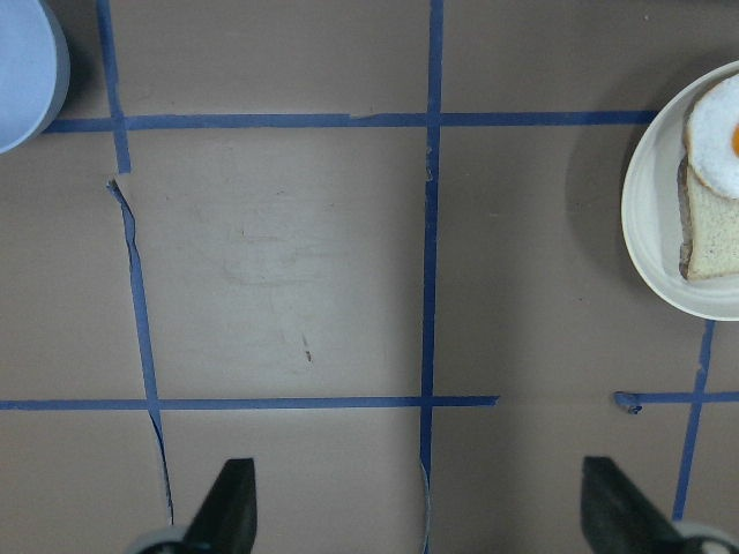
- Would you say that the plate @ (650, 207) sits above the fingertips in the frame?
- Yes.
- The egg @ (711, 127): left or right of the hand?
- Should be right.
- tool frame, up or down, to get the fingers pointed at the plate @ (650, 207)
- The gripper should go up.
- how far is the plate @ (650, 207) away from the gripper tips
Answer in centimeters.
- That's about 34.5 centimeters.
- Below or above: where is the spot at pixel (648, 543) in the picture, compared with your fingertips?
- The spot at pixel (648, 543) appears below the fingertips in the picture.
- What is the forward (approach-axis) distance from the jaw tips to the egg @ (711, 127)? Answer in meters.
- Around 0.241 meters to go.
